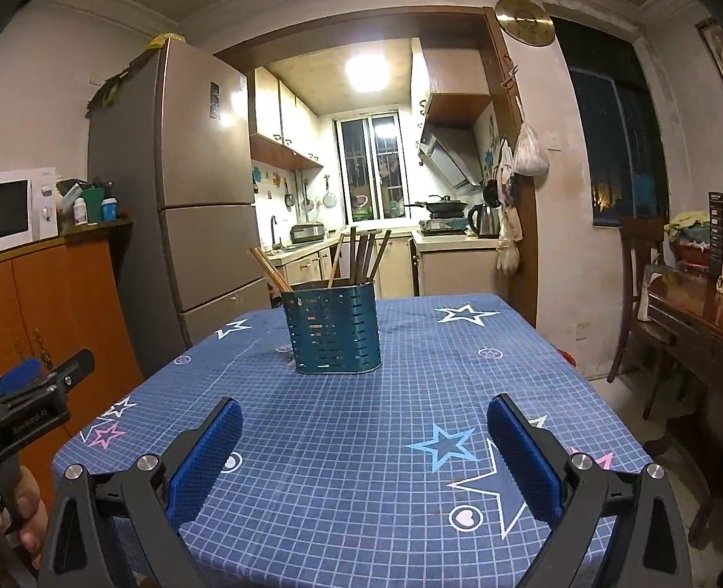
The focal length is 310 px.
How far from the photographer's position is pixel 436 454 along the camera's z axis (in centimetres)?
27.4

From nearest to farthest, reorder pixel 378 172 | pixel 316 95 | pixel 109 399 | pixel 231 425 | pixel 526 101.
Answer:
pixel 231 425, pixel 109 399, pixel 526 101, pixel 316 95, pixel 378 172

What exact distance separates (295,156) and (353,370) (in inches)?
105.07

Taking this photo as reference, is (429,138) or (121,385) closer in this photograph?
(121,385)

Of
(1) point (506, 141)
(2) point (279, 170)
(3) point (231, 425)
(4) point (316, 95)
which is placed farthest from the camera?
(2) point (279, 170)

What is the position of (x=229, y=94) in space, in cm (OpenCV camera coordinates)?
(-58.0, -88.5, 104.6)

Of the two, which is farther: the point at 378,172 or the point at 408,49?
the point at 378,172

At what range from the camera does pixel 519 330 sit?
546 mm

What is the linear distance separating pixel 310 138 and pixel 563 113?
98.18 inches

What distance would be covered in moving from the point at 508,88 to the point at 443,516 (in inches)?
64.46

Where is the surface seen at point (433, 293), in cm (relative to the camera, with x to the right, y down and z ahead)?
(41.0, -0.3, 171.6)

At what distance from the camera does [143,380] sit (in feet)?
2.934

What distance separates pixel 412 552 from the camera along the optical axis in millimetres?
165

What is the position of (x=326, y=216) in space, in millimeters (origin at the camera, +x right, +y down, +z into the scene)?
(-412, -924, 3551)

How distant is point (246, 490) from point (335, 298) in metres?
0.288

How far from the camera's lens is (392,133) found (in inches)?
131.90

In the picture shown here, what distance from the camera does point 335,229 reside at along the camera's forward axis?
3.578 metres

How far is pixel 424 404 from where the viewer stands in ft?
1.200

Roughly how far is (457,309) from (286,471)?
55.8 centimetres

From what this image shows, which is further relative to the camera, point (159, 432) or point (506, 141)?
point (506, 141)

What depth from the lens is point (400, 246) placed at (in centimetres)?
306.4

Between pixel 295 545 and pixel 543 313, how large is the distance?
1.532m

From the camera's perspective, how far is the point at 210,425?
0.286ft
